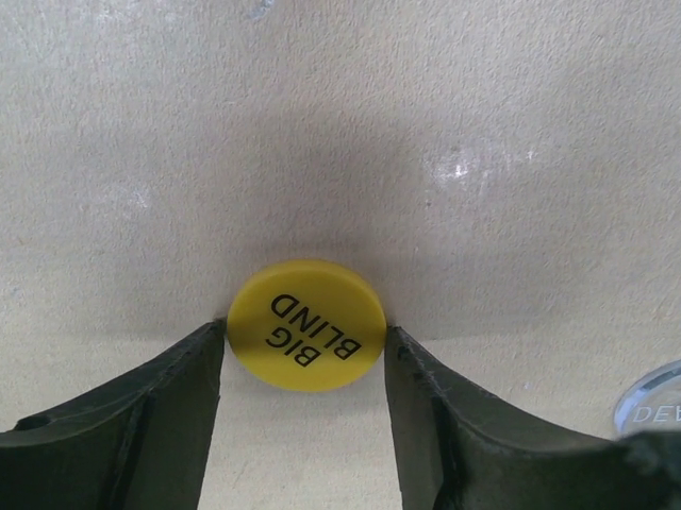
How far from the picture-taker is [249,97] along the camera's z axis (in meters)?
0.11

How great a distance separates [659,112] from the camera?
116mm

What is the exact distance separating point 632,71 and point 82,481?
13.9cm

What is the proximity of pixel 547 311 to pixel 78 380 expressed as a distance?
0.16 metres

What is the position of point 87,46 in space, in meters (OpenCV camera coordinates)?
(-0.059, -0.049, 0.105)

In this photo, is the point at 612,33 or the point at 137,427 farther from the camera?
the point at 612,33

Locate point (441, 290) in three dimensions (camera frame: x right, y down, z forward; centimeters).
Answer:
(3.1, 1.1, 14.2)

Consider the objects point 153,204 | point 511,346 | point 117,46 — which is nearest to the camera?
point 117,46

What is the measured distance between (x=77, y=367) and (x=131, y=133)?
8.9 centimetres

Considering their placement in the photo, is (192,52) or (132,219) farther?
(132,219)

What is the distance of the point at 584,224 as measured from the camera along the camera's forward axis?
0.13 meters

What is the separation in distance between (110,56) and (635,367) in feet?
0.62

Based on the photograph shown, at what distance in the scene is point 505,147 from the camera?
0.393 ft

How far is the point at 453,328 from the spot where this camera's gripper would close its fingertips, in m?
0.05

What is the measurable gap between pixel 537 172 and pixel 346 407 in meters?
0.10

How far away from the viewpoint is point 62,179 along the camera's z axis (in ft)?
0.40

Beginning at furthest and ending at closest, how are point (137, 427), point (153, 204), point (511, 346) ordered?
point (511, 346)
point (153, 204)
point (137, 427)

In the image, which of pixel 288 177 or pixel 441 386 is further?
pixel 288 177

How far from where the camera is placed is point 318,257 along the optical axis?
13.5 cm

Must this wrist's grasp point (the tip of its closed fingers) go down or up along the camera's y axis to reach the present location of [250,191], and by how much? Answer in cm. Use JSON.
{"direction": "up", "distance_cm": 4.3}

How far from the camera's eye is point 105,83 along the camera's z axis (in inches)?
4.30

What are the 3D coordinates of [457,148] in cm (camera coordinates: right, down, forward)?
(3.0, -2.8, 12.0)

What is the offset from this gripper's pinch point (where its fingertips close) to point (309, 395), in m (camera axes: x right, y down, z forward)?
(0.001, 0.025, 0.016)

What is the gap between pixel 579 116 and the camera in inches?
4.57

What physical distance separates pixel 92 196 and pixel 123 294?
1.31 inches

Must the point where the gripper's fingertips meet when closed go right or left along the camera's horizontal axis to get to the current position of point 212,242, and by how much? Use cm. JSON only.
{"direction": "left", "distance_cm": 2.5}

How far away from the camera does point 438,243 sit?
13.4 centimetres
